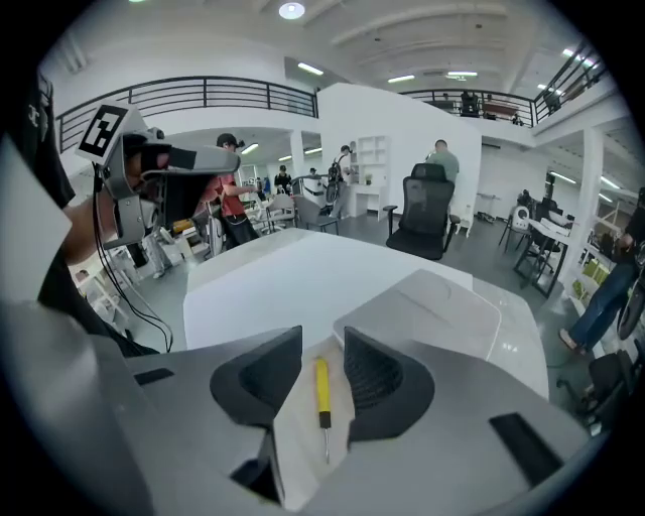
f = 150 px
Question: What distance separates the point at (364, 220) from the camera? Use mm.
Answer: Its depth is about 3350mm.

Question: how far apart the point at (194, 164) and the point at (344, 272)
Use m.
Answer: My estimate is 0.432m.

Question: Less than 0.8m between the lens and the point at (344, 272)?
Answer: yes

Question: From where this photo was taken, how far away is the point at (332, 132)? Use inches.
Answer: Depth: 133.1in.

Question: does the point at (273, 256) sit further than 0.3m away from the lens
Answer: yes

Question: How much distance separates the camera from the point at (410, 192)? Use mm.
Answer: Roughly 1359mm.

